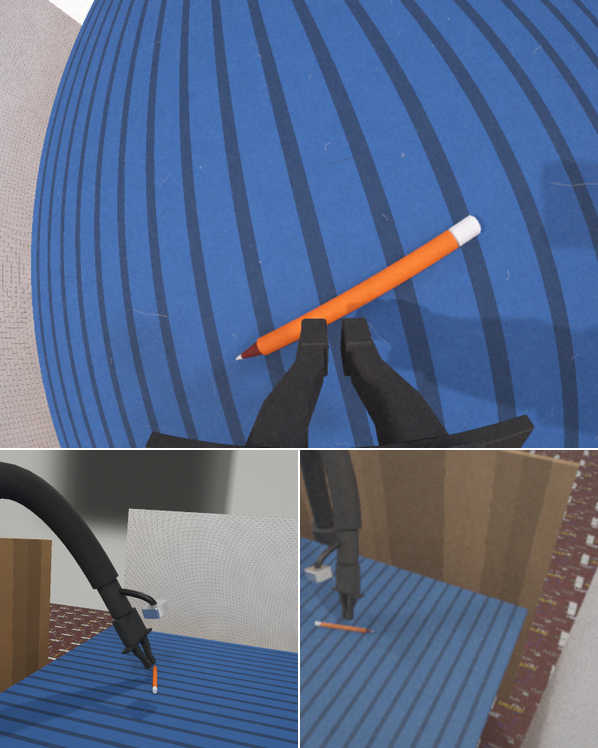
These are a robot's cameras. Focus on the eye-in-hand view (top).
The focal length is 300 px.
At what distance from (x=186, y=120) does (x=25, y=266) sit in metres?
0.42

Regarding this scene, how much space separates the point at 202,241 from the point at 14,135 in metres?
0.54

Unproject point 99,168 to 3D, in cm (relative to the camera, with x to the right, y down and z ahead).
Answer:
(-19.8, -5.6, 25.3)

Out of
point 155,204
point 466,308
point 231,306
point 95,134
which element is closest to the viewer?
point 466,308

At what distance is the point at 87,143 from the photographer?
0.28m

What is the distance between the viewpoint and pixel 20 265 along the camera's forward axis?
0.35 metres

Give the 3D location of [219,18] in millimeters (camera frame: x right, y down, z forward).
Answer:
(-78, -197, 240)

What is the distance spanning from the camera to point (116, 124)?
258 millimetres

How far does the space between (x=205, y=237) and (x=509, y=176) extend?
18.2 centimetres

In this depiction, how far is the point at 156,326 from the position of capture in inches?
7.41

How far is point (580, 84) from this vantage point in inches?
4.72

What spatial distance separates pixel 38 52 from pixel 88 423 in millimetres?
737

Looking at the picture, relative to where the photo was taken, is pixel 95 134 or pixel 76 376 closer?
pixel 76 376

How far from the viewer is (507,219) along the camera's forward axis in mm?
128

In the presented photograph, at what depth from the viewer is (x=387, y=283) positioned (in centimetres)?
13.5

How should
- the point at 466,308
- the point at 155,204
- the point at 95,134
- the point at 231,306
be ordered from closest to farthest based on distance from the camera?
1. the point at 466,308
2. the point at 231,306
3. the point at 155,204
4. the point at 95,134

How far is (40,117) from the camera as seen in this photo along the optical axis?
1.441ft

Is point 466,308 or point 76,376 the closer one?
point 466,308

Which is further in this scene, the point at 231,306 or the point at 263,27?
the point at 263,27

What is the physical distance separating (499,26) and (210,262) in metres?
0.25

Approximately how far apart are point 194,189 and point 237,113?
6.1cm

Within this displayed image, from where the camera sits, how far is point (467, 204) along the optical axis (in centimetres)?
13.7

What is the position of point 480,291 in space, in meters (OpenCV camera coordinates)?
(0.088, 0.032, 0.127)
